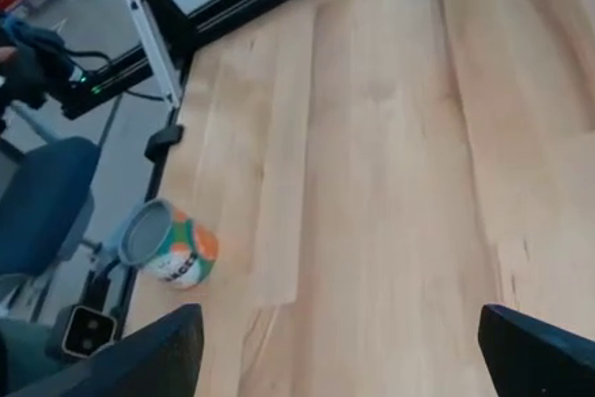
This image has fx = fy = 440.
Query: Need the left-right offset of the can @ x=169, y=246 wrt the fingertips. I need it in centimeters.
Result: 12.2 centimeters left.
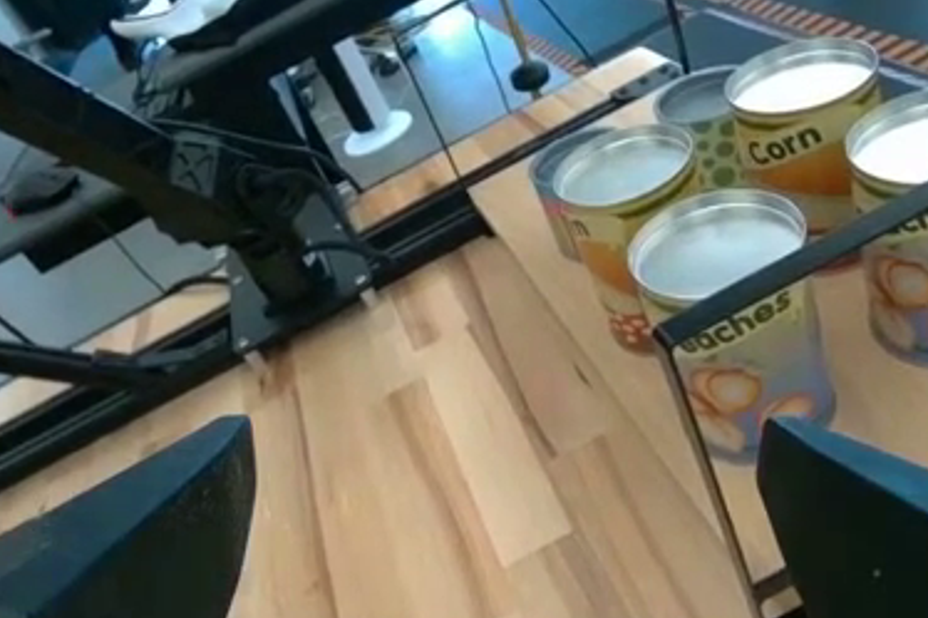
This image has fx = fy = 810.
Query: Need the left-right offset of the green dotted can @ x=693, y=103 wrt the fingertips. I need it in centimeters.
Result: 14.3 centimeters right.
